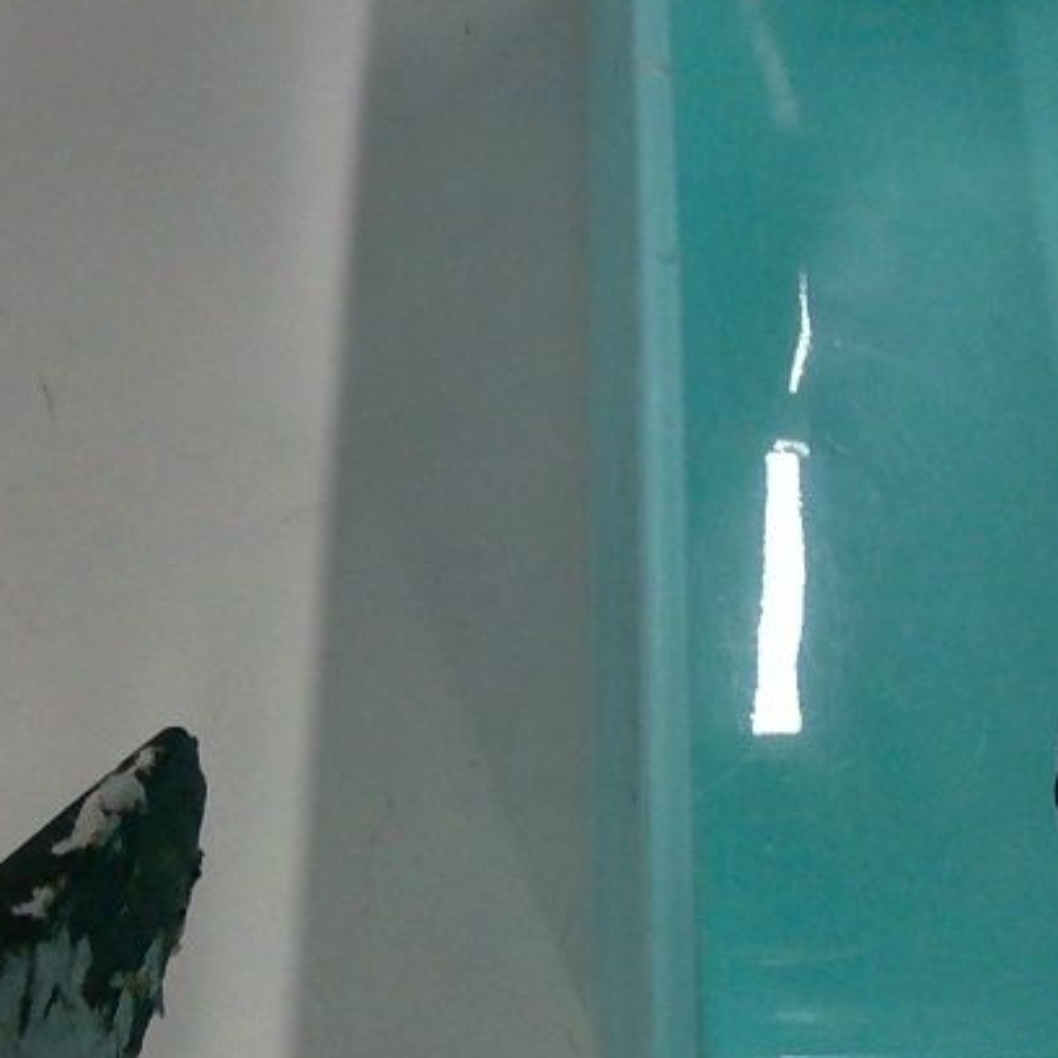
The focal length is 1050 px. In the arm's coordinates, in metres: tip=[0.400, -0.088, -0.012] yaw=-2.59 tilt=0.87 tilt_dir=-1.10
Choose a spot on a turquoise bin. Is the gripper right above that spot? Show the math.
Turquoise bin: pixel (973, 166)
Going straight down, the gripper lands at: (561, 818)
Offset right in the image ≈ 0.091 m
Offset up in the image ≈ 0.132 m
Image right, in the arm's axes = (cos(yaw), sin(yaw)) = (cos(-2.59), sin(-2.59)) = (-0.852, -0.524)
Image up, in the arm's axes = (-sin(yaw), cos(yaw)) = (0.524, -0.852)
Move = offset right * image right + offset up * image up = 0.091 * (-0.852, -0.524) + 0.132 * (0.524, -0.852) = (-0.008, -0.160) m
Goal = tip + move = (0.400, -0.088) + (-0.008, -0.160) = (0.392, -0.248) m
Distance to move = sqrt((-0.008)^2 + (-0.160)^2) = 0.160 m
Lined up (within 0.02 m)? 0.160 >= 0.02, so no
